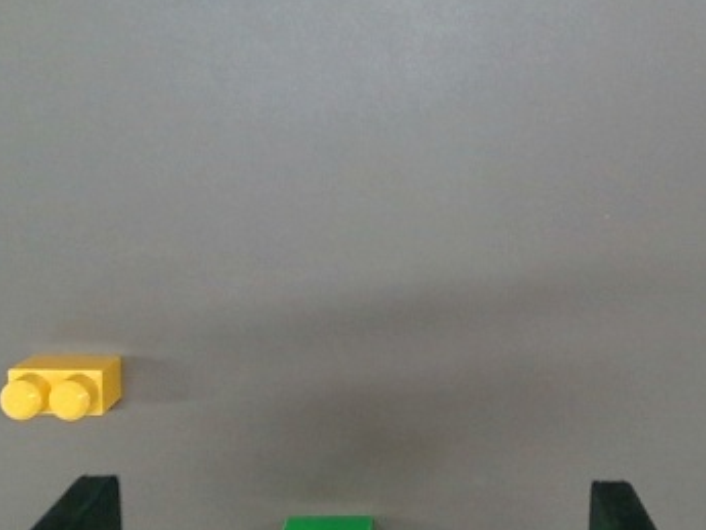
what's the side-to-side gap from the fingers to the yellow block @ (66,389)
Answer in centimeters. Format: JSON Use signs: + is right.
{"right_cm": -21.1}
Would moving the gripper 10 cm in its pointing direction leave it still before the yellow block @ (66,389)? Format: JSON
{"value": true}
